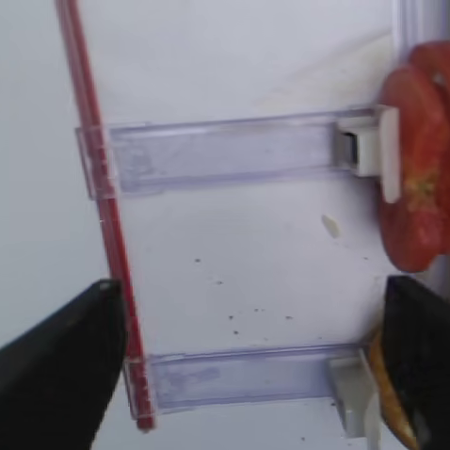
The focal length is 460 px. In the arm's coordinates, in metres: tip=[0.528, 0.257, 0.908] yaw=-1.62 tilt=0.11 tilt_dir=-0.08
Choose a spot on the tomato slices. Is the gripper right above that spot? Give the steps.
Tomato slices: pixel (439, 170)
Where the gripper would land: (250, 191)
Error right in the picture ≈ 0.079 m
Error up in the picture ≈ 0.021 m
Picture right, in the arm's axes = (cos(yaw), sin(yaw)) = (cos(-1.62), sin(-1.62)) = (-0.049, -0.999)
Picture up, in the arm's axes = (-sin(yaw), cos(yaw)) = (0.999, -0.049)
Move = error right × picture right + error up × picture up = 0.079 × (-0.049, -0.999) + 0.021 × (0.999, -0.049) = (0.017, -0.080) m
New position = tip + move = (0.528, 0.257) + (0.017, -0.080) = (0.545, 0.177) m
Length of the move = √(0.017² + (-0.080)²) = 0.082 m
Lined up (within 0.02 m)? 0.082 ≥ 0.02, so no
